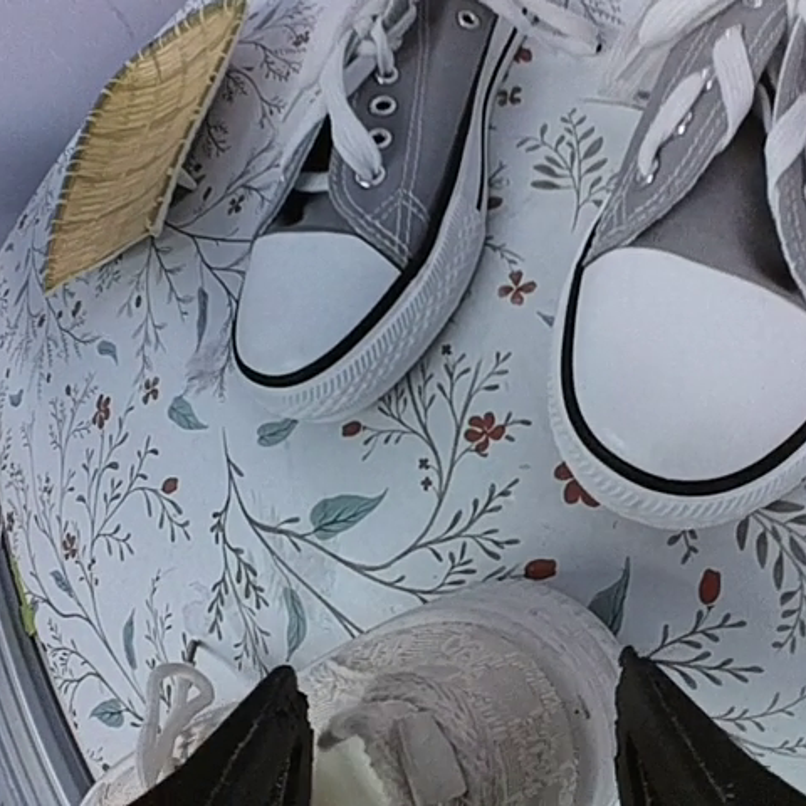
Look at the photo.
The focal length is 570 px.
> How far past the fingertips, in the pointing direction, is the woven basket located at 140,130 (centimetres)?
32.6 centimetres
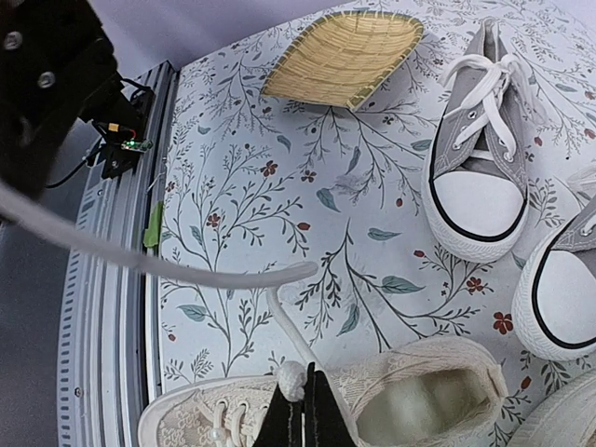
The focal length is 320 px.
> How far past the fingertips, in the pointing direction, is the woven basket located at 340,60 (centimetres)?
36.6 centimetres
